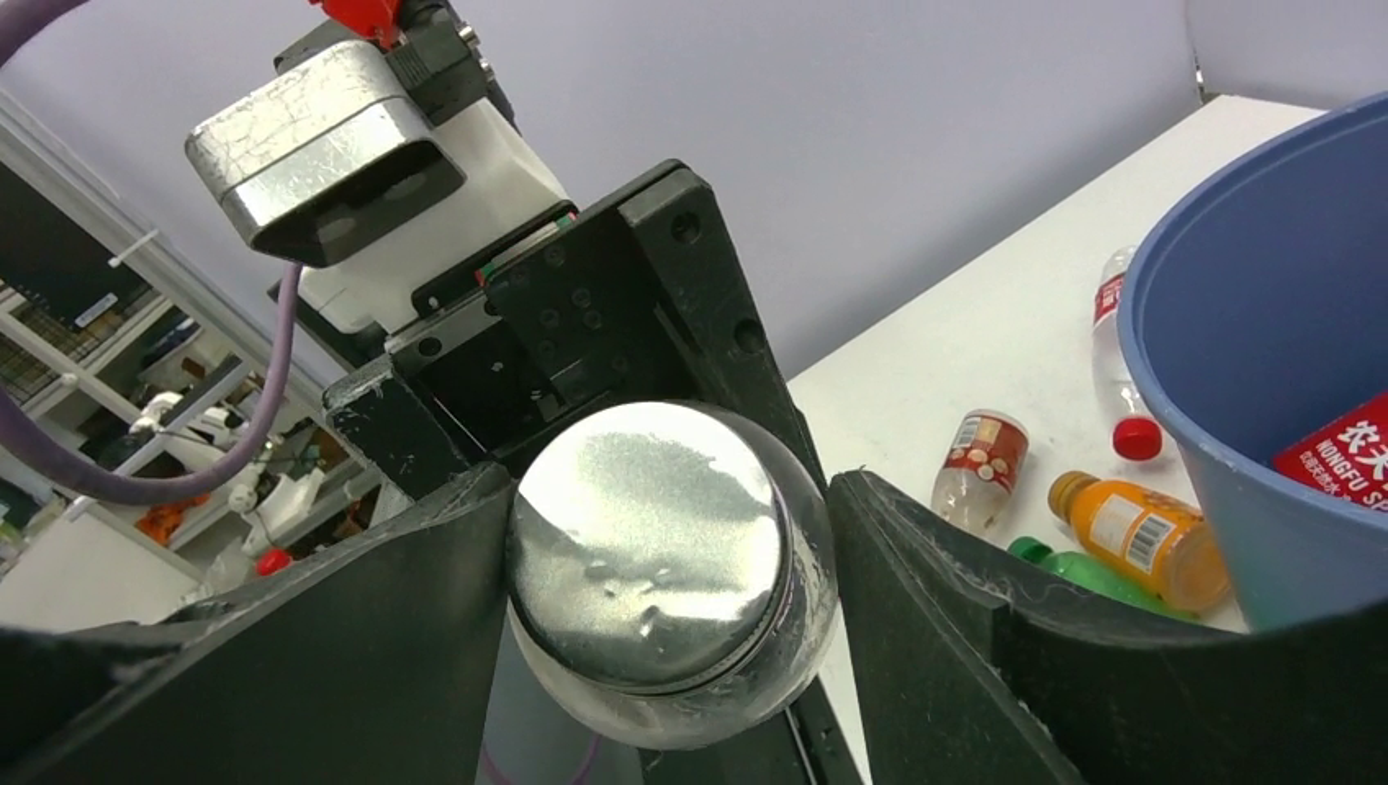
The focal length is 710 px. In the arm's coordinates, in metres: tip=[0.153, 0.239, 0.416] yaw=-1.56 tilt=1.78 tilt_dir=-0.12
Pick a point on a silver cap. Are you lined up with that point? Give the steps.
Silver cap: at (648, 515)
Going straight down, the gripper lands at: (674, 478)
Offset right in the picture ~ 0.001 m
Offset up in the picture ~ -0.018 m
Picture right, in the arm's axes = (cos(yaw), sin(yaw)) = (cos(-1.56), sin(-1.56)) = (0.011, -1.000)
Picture up, in the arm's axes = (-sin(yaw), cos(yaw)) = (1.000, 0.011)
Move = offset right * picture right + offset up * picture up = 0.001 * (0.011, -1.000) + (-0.018) * (1.000, 0.011) = (-0.018, -0.001) m
Goal = tip + move = (0.153, 0.239) + (-0.018, -0.001) = (0.135, 0.238) m
Distance to move = sqrt((-0.018)**2 + (-0.001)**2) = 0.018 m
Lined up (within 0.02 m)? 0.018 < 0.02, so yes
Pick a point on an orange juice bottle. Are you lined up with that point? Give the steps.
Orange juice bottle: at (1144, 532)
Going straight down, the gripper lands at: (674, 478)
Offset right in the picture ~ 0.125 m
Offset up in the picture ~ 0.199 m (as if seen from straight overhead; perspective puts the point's pixel below the landing spot)
Picture right, in the arm's axes = (cos(yaw), sin(yaw)) = (cos(-1.56), sin(-1.56)) = (0.011, -1.000)
Picture up, in the arm's axes = (-sin(yaw), cos(yaw)) = (1.000, 0.011)
Move = offset right * picture right + offset up * picture up = 0.125 * (0.011, -1.000) + 0.199 * (1.000, 0.011) = (0.200, -0.123) m
Goal = tip + move = (0.153, 0.239) + (0.200, -0.123) = (0.353, 0.116) m
Distance to move = sqrt(0.200**2 + (-0.123)**2) = 0.235 m
Lined up (within 0.02 m)? 0.235 >= 0.02, so no
